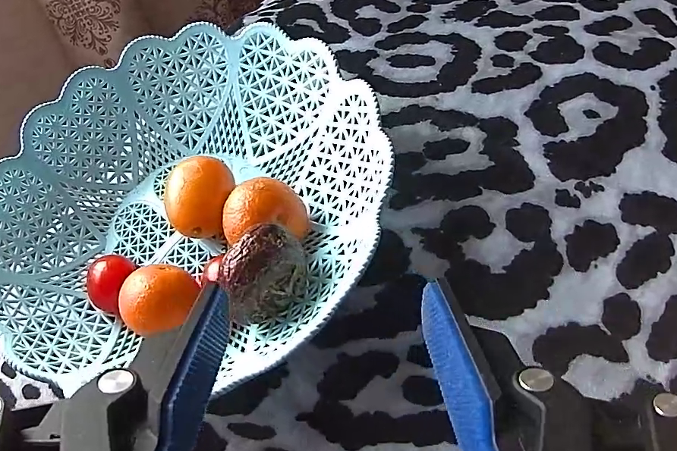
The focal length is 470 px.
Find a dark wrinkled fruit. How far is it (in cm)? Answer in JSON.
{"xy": [264, 267], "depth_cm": 17.4}
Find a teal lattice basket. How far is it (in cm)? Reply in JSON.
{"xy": [260, 100], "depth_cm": 26.8}
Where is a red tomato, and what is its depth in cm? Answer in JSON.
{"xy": [108, 271], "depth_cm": 20.4}
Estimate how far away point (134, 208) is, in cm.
25.5
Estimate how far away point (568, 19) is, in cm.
28.3
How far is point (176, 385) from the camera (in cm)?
7.7
